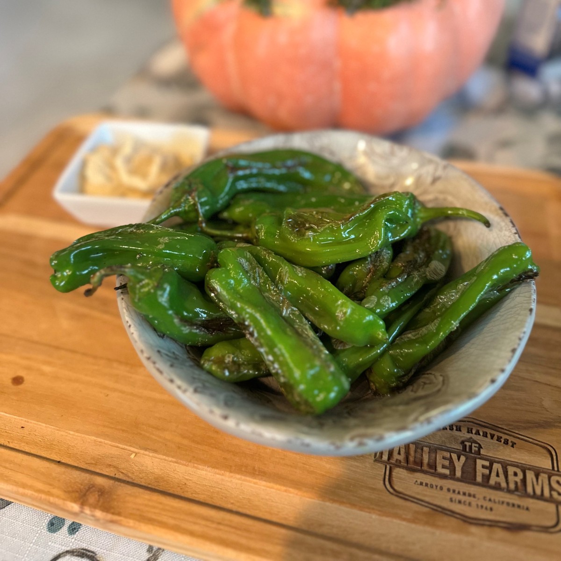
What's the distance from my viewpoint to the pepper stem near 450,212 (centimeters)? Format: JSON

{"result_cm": 34.5}

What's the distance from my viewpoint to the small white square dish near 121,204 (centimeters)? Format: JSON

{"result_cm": 40.5}

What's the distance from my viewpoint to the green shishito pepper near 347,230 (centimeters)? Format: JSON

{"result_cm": 31.8}

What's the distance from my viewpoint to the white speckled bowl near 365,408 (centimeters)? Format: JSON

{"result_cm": 28.8}

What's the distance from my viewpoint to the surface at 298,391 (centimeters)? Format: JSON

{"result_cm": 28.0}

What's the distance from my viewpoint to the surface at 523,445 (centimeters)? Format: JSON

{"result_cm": 31.3}

